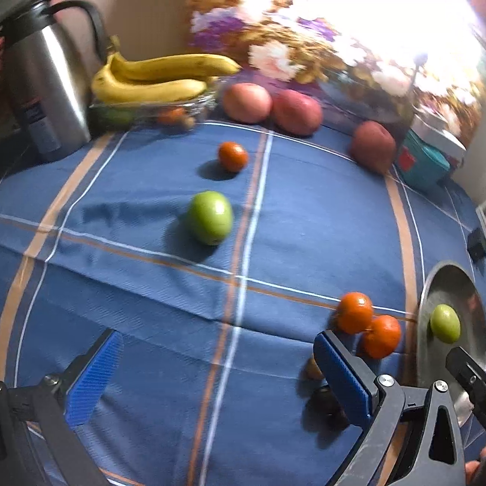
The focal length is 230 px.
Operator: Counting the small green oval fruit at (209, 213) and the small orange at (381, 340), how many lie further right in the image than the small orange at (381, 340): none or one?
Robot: None.
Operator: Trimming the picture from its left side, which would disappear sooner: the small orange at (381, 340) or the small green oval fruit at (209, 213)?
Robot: The small green oval fruit.
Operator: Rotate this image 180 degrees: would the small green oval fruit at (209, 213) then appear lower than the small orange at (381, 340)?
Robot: Yes.
